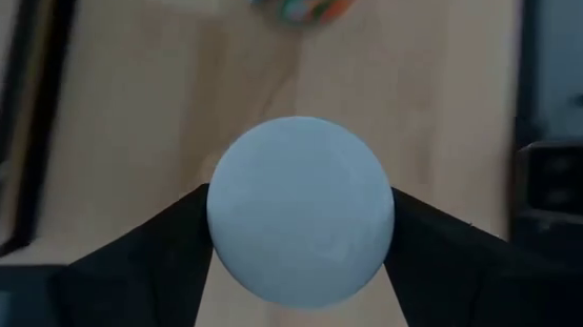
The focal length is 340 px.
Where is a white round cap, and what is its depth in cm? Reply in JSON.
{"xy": [301, 202], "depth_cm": 8.6}
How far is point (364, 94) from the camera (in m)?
0.208
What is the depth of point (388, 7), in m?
0.215
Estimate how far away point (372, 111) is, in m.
0.208
